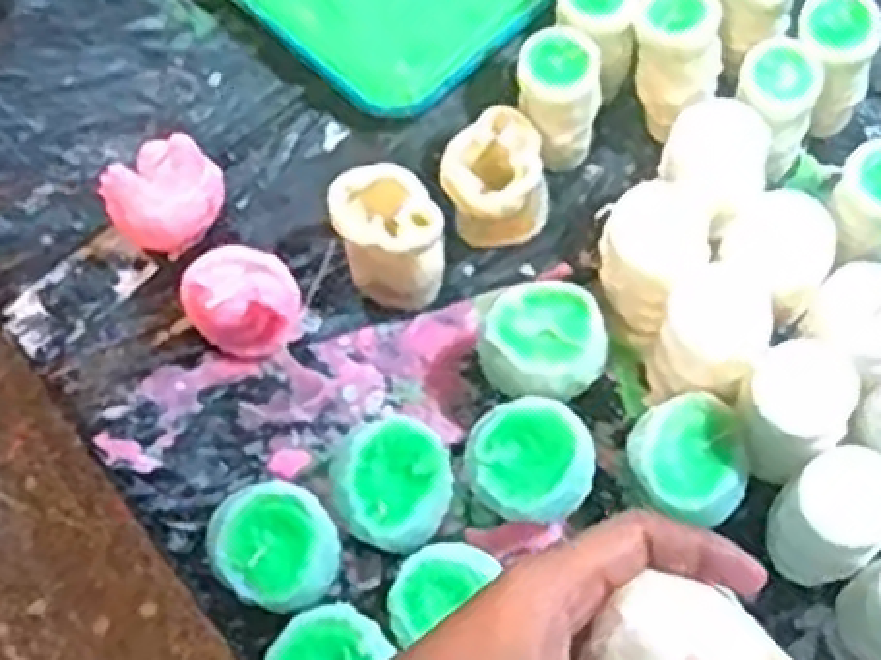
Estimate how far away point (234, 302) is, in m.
0.74
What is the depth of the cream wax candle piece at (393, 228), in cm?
77.5
